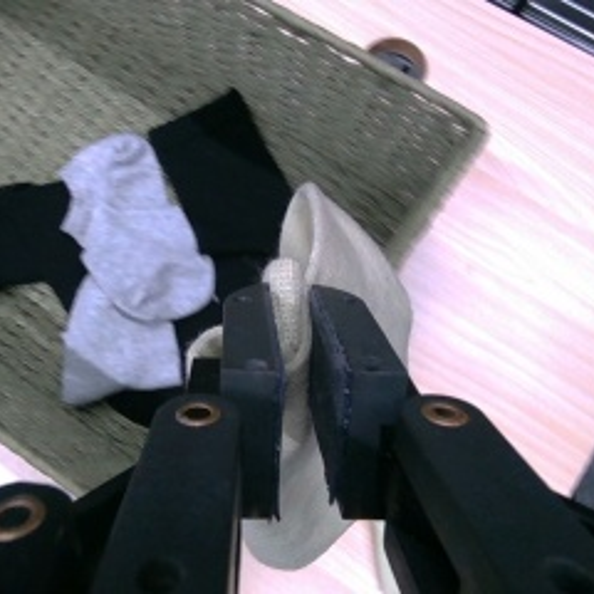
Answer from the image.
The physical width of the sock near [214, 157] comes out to 7.1 centimeters.
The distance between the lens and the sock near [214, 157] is 37.9 centimeters.
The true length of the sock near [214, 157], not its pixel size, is 11.5 centimeters.
